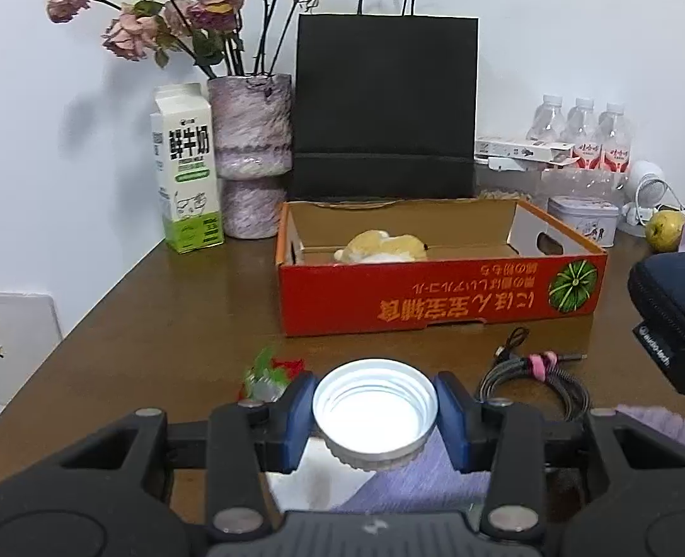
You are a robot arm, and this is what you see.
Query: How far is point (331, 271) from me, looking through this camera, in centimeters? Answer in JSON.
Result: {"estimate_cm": 40.5}
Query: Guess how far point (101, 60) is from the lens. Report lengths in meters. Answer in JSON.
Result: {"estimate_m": 0.697}
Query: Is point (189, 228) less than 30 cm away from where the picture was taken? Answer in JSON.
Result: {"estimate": false}
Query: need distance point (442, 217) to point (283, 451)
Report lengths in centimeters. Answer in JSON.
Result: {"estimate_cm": 56.6}
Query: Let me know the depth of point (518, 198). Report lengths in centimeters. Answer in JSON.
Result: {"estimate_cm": 62.9}
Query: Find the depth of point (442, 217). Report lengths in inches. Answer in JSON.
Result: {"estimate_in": 24.9}
